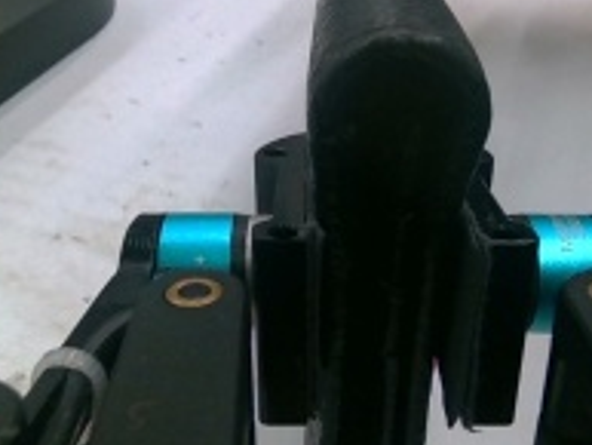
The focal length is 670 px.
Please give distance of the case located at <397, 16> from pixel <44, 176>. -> 20.5 cm.
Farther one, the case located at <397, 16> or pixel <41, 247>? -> Pixel <41, 247>.
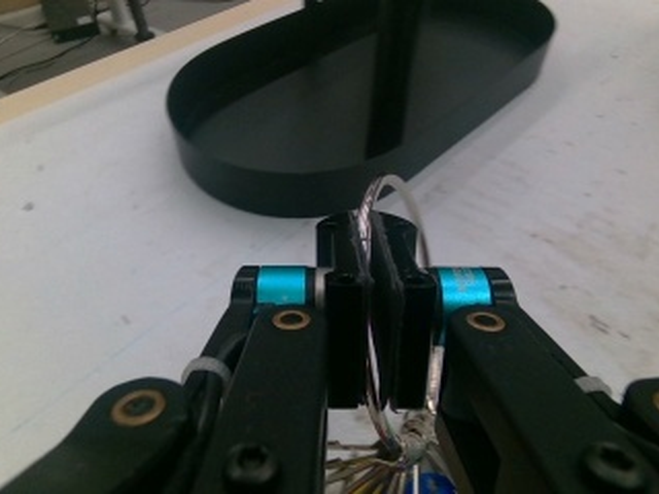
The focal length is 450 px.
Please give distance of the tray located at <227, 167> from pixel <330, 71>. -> 15.5 cm.
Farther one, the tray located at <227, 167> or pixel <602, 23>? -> Pixel <602, 23>.
